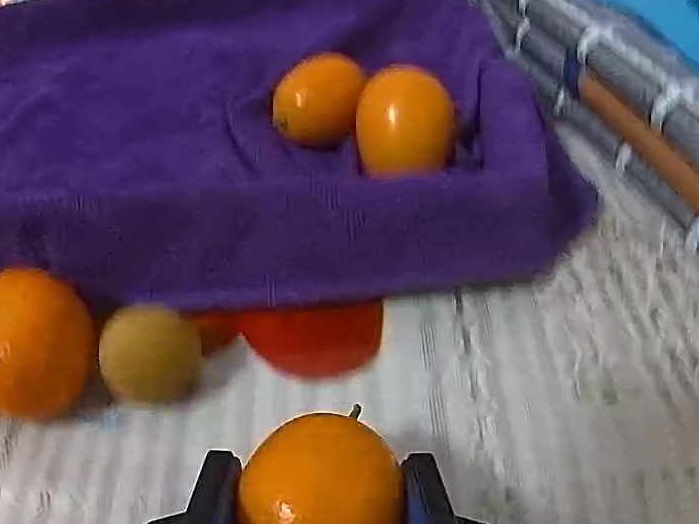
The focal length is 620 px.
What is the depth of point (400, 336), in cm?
16.4
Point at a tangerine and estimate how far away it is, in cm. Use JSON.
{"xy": [405, 128], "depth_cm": 18.1}
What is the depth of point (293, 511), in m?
0.10
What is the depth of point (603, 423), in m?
0.14
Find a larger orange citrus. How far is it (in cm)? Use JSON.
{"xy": [21, 335], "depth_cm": 13.5}
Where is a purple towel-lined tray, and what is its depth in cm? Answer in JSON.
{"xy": [94, 132], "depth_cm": 23.8}
